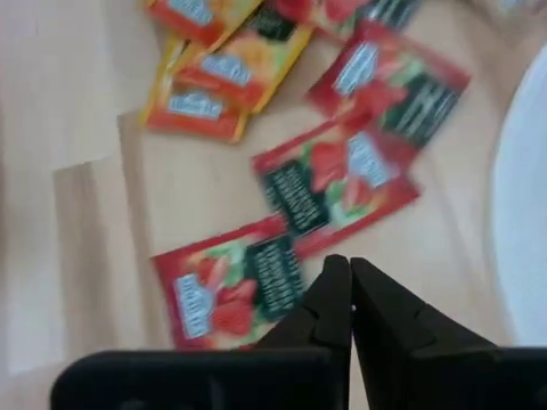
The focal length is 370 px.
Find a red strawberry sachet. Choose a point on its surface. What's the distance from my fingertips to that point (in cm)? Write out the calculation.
Where the fingertips would meet: at (349, 270), depth ≈ 10.9 cm
Red strawberry sachet: at (229, 275), depth ≈ 18.9 cm
Forward = object depth − fingertip depth = 18.9 − 10.9 = 8.0 cm
Right of the fingertips ≈ -5.3 cm
Down from the fingertips ≈ 1.6 cm
Distance = √(forward² + right² + down²) = √(8.0² + (-5.3)² + 1.6²) = 9.7 cm
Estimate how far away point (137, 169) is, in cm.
21.5
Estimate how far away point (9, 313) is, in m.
0.199
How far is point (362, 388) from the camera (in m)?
0.170
